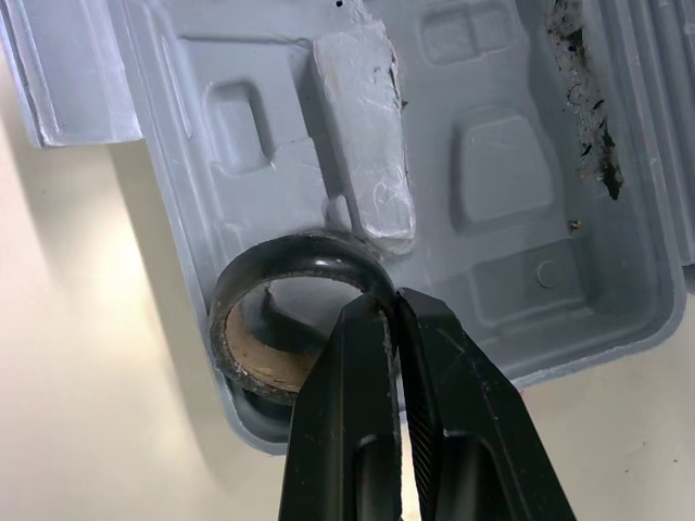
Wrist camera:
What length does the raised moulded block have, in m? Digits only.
0.058

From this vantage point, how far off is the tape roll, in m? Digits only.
0.082

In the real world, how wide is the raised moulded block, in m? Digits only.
0.016

